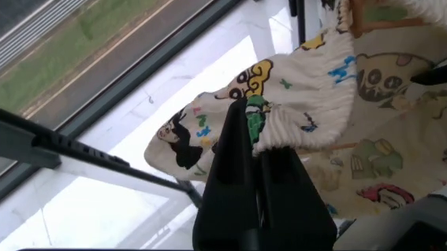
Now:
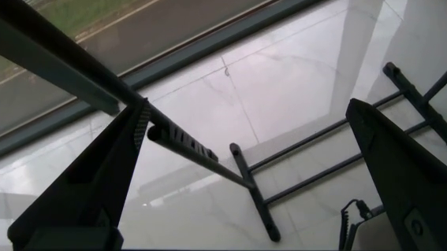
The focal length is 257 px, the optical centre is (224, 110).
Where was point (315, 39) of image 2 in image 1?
[217, 54]
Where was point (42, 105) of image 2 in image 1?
out of view
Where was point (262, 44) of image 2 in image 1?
[176, 69]
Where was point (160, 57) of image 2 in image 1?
[90, 103]
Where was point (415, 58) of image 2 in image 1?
[295, 49]
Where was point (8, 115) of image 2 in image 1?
out of view
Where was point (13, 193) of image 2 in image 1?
out of view
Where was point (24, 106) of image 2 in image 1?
out of view
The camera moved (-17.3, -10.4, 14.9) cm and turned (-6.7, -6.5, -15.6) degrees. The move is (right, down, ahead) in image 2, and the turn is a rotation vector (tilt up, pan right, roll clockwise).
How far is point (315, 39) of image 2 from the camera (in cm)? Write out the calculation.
Same point in image 1: (217, 54)
Lens distortion: small
Corrected for the turn = (217, 54) rotated by (6.7, 6.5, 15.6) degrees = (266, 26)
Disparity in x = 266 - 315 = -49 px
Pixels from centre = 266 - 224 = 42 px
Depth = (focal length × move right - pixels from centre × move ahead) / disparity = (257 × (-17.3) - 42 × 14.9) / (-49) = (-4446.1 - 625.8) / (-49) = -5071.9 / (-49) = 103.5 cm
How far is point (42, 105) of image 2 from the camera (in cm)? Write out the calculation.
Same point in image 1: out of view, so can't triangulate
Estimated depth ≈ 114.4 cm
